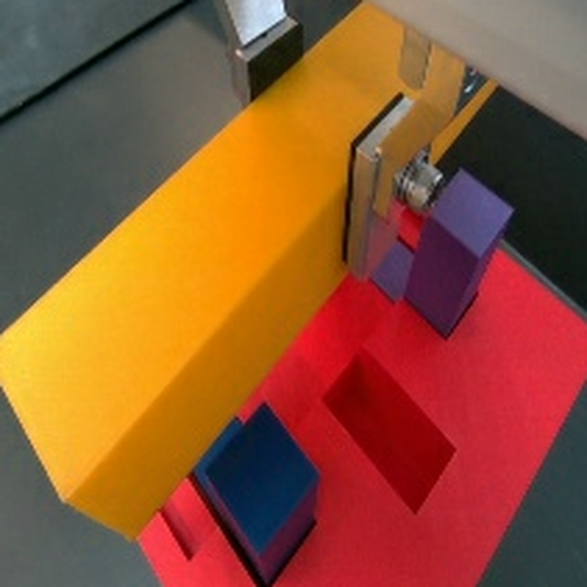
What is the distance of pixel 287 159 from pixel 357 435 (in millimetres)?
173

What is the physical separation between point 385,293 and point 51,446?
0.678 ft

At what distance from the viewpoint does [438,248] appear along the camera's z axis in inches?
8.29

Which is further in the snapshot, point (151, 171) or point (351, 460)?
point (151, 171)

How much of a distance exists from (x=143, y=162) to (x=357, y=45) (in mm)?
276

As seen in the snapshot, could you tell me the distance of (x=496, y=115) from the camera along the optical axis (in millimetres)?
295

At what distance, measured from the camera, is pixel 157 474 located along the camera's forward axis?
0.10 m

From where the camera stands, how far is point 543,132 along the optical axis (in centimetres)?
27.6

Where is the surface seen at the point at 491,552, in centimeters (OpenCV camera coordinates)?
(8.9, 8.7, 19.3)

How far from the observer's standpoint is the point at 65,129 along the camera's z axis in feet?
1.28

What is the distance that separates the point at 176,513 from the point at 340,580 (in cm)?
8.2

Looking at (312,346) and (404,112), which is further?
(312,346)

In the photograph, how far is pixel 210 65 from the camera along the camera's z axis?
426mm

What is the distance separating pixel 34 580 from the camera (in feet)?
0.79

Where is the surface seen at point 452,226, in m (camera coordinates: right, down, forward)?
(0.074, -0.023, 0.202)

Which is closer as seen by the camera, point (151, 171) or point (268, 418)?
point (268, 418)

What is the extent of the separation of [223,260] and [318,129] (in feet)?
0.14

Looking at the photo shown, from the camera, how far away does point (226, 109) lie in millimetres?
399

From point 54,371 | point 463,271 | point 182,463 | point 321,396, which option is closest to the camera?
point 54,371

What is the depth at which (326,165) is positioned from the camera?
118 millimetres

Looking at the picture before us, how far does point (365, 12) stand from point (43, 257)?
0.946 feet

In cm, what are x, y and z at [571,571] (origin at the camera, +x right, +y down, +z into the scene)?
(15.5, 11.6, 23.9)

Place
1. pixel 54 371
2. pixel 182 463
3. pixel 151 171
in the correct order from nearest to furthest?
pixel 54 371 → pixel 182 463 → pixel 151 171
